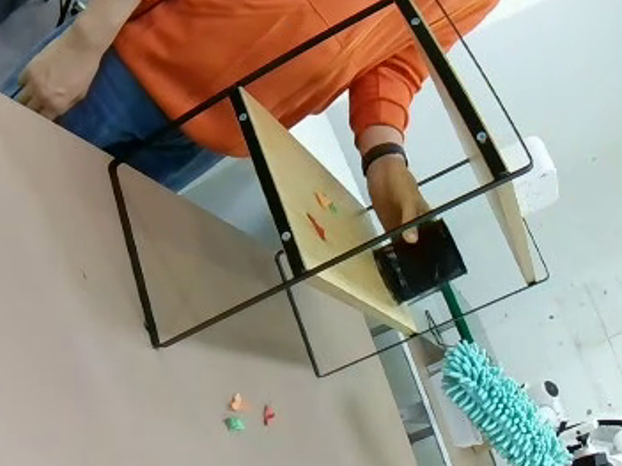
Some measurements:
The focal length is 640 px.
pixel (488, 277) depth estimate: 424.6 centimeters
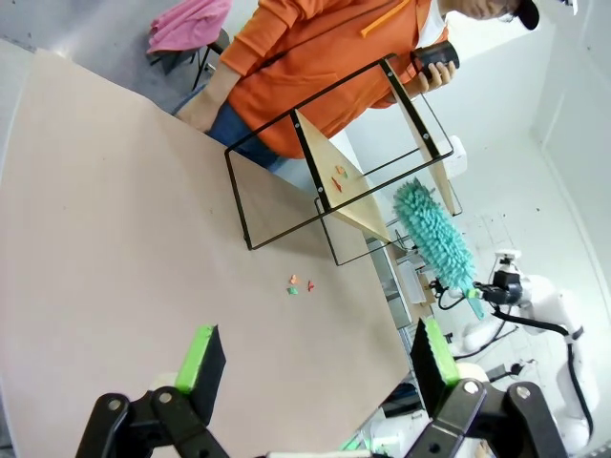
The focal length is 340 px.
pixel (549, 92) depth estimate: 275.0 centimeters
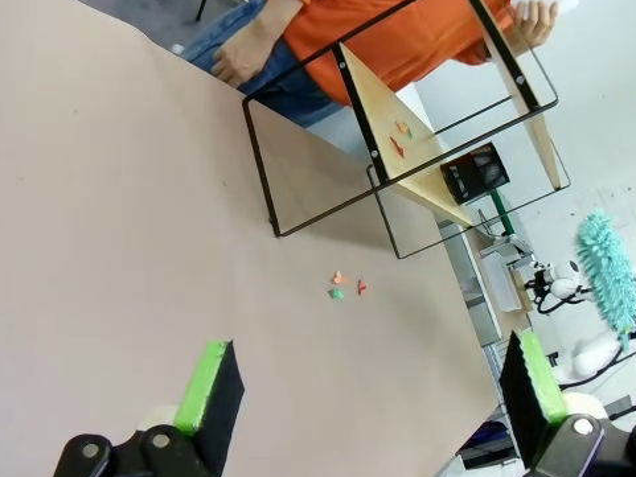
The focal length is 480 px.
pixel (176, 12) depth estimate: 220.8 centimeters
